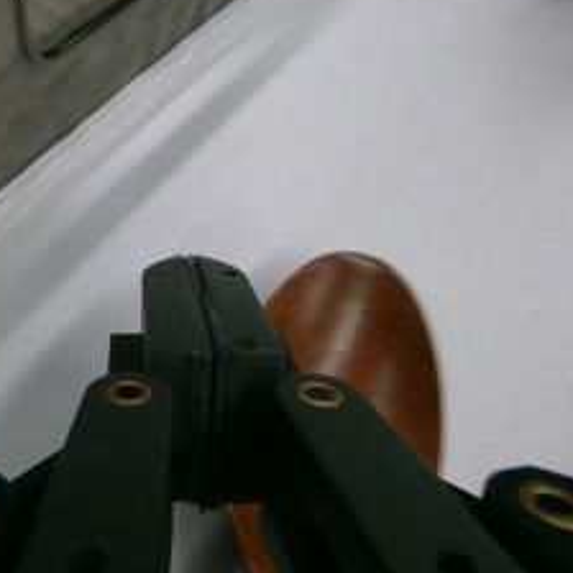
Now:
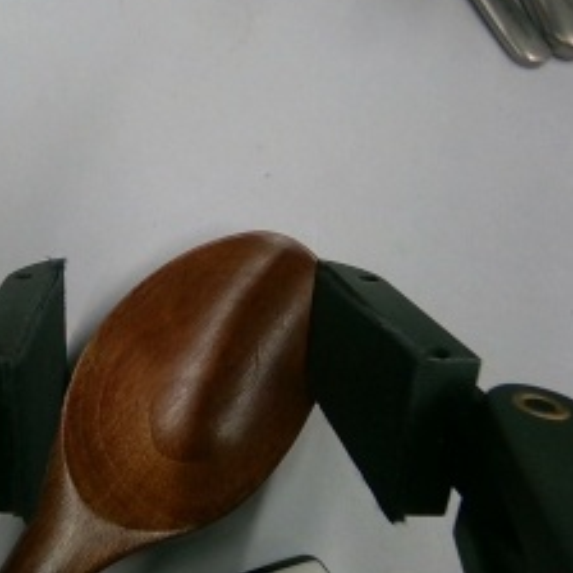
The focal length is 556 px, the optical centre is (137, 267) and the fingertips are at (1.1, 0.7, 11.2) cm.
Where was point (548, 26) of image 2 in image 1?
out of view
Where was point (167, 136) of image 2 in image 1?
[443, 252]
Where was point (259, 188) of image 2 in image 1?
[529, 322]
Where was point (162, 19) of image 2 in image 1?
[447, 140]
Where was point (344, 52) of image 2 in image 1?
out of view
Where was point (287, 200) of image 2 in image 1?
[556, 341]
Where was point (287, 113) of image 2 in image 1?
[563, 254]
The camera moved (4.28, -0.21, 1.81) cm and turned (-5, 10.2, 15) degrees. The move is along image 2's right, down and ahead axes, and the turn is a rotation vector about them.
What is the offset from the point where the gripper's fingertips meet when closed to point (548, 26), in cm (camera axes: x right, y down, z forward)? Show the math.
Match in image 1: out of view, so can't triangulate
Depth by eye ≈ 17.2 cm
Right of the camera ≈ 12.9 cm
Down from the camera ≈ -7.5 cm
From the fingertips = (right, down, depth) - fingertips = (12.9, -7.5, 17.2) - (1.1, 0.7, 11.2) = (11.8, -8.2, 6.0) cm
If I closed now, would that point be between the fingertips? no
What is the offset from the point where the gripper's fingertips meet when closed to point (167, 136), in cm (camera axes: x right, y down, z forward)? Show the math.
Match in image 1: (443, 252)
Lens distortion: small
Corrected for the turn = (443, 252) rotated by (5, -10.2, -15) degrees = (309, 145)
Parallax in x = 309 - 167 = 142 px
Pixels from centre = 309 - 137 = 172 px
Depth = (focal length · move right - pixels from centre · move ahead) / parallax = (556 · 4.28 - 172 · 1.81) / 142 = (2379.68 - 311.32) / 142 = 2068.36 / 142 = 14.6 cm
Right of the camera = (x - centre x) · depth / focal length = (167 - 137) · 14.6 / 556 = 0.8 cm
Down from the camera = (y - centre y) · depth / focal length = (136 - 267) · 14.6 / 556 = -3.4 cm
From the fingertips = (right, down, depth) - fingertips = (0.8, -3.4, 14.6) - (1.1, 0.7, 11.2) = (-0.3, -4.1, 3.4) cm
If I closed now, would that point be between the fingertips? no
